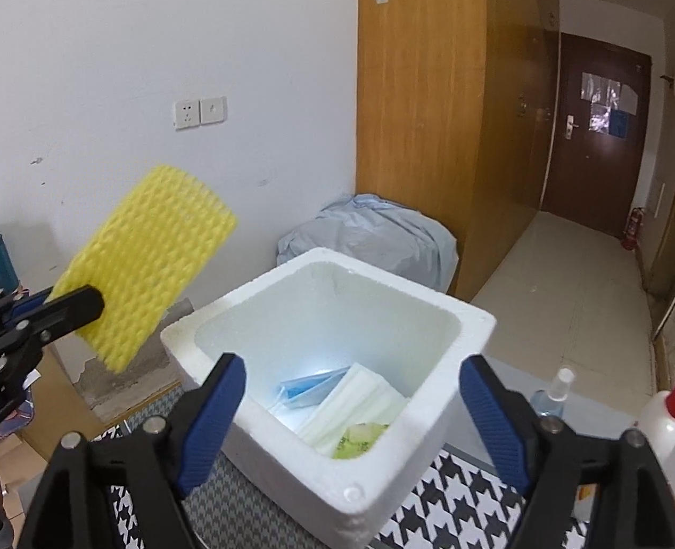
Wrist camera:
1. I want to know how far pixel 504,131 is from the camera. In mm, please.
1273 mm or so.
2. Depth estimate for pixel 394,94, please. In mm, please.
1202 mm or so.
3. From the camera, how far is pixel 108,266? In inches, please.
I'd estimate 5.4 in.
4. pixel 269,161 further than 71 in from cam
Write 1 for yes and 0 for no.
0
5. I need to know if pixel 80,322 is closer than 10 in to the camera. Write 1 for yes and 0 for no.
1
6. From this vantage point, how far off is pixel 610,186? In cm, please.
Roughly 238.5 cm from the viewpoint.
